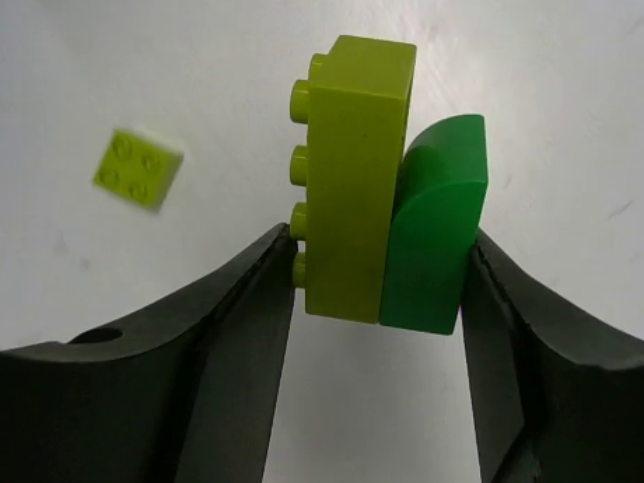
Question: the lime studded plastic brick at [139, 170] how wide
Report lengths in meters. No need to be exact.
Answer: 0.03

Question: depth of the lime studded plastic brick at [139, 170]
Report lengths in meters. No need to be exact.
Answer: 0.28

